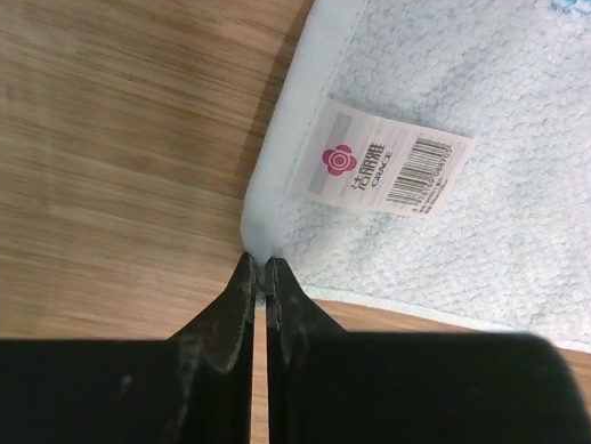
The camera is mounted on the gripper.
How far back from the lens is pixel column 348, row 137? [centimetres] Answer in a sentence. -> The depth of pixel column 348, row 137 is 13.3cm.
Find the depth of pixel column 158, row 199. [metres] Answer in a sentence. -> Pixel column 158, row 199 has a depth from the camera of 0.136m.
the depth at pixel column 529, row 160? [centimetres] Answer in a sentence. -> The estimated depth of pixel column 529, row 160 from the camera is 14.8cm.
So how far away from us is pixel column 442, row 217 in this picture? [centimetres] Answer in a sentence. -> The camera sees pixel column 442, row 217 at a depth of 15.6cm.
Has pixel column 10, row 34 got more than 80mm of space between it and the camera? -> yes
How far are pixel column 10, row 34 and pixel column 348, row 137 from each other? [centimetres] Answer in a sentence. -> The segment joining pixel column 10, row 34 and pixel column 348, row 137 has a length of 9.2cm.
